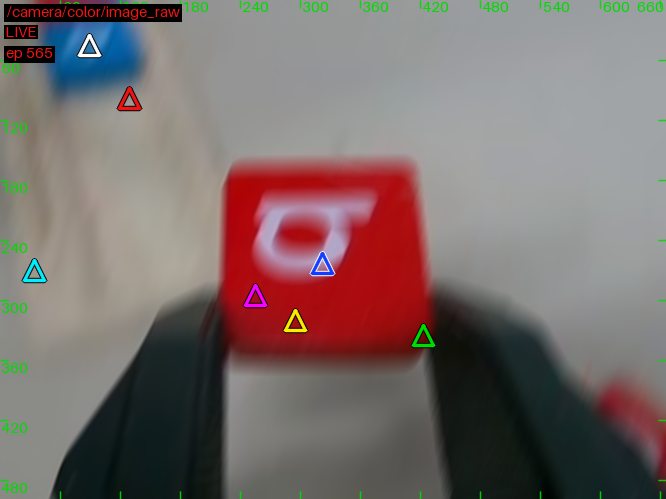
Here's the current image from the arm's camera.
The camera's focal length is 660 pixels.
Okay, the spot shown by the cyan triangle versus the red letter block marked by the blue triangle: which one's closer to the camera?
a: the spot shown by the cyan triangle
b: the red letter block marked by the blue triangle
b
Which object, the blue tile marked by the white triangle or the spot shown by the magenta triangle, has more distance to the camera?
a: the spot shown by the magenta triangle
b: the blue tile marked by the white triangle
b
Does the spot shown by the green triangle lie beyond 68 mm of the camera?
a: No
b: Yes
b
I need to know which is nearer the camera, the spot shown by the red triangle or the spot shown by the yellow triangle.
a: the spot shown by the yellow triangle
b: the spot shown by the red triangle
a
